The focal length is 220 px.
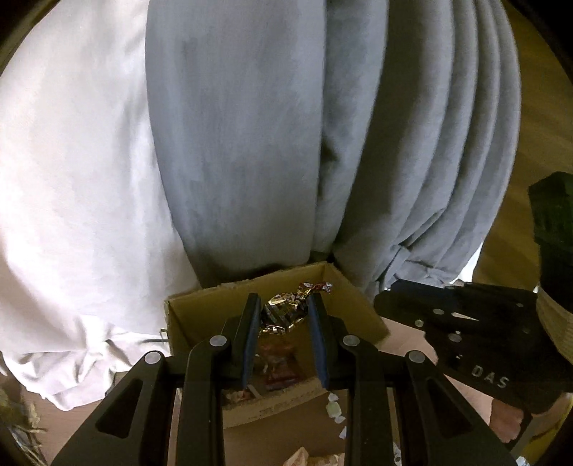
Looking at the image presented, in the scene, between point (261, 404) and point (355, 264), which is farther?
point (355, 264)

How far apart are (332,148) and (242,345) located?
200mm

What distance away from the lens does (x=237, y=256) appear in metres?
0.27

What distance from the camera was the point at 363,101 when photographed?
0.17 meters

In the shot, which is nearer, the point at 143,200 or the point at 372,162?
the point at 143,200

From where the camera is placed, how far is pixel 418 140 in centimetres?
19.4

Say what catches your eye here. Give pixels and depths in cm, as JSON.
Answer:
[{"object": "foil-wrapped candy", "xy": [286, 308], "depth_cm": 12.0}]

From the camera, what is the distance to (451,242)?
38.4cm

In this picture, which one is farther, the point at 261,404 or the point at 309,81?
the point at 261,404

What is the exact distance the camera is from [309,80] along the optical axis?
140 mm

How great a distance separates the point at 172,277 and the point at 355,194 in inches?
10.24

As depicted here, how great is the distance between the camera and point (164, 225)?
0.20m

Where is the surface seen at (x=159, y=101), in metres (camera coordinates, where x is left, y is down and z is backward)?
(0.117, -0.133, -0.151)

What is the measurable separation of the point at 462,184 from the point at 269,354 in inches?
18.04

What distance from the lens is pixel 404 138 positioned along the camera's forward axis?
8.03 inches

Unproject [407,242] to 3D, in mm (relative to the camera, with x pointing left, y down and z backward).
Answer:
(-278, -2, -440)

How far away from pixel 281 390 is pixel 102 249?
0.20 meters

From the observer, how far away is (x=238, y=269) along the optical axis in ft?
0.95
